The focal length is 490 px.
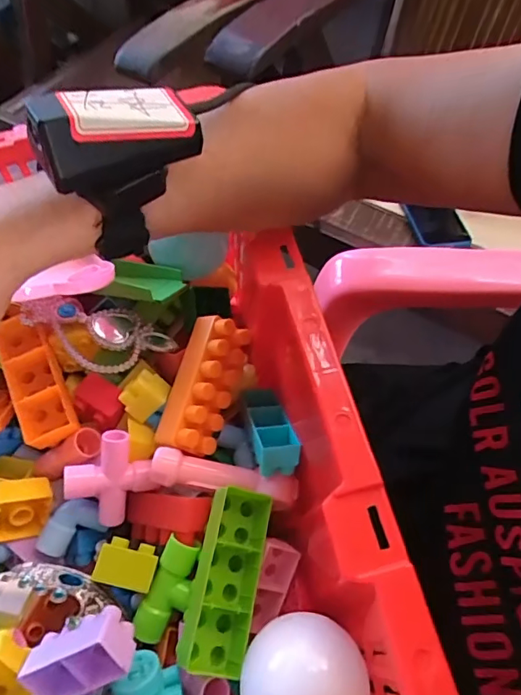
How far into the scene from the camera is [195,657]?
0.253 m

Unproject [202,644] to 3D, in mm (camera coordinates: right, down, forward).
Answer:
(-30, 154, 257)

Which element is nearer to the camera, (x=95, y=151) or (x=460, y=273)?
(x=95, y=151)

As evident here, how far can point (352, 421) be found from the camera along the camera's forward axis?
237 millimetres

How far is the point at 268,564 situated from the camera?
29.1 centimetres

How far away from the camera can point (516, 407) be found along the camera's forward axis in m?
0.250

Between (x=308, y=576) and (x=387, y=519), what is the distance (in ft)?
0.287

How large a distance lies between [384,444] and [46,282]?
0.274 meters

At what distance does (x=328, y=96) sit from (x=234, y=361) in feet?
0.542

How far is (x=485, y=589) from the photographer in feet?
0.823

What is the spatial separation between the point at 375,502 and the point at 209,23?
0.677 m

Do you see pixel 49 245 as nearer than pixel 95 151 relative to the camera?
No

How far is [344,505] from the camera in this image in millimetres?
220

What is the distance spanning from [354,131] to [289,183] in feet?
0.157

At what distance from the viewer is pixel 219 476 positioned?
0.974ft

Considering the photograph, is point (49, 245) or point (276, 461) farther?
point (276, 461)

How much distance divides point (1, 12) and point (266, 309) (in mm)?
1535

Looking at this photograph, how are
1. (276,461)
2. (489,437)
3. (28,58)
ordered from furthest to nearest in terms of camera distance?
(28,58) → (276,461) → (489,437)

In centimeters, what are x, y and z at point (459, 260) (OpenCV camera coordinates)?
(17.8, -7.8, 43.7)

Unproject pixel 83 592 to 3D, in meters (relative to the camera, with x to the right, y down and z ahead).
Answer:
(-0.096, 0.133, 0.268)

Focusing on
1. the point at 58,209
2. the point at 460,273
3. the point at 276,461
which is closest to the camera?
the point at 58,209

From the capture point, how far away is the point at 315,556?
28.0 cm

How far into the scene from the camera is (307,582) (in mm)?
278
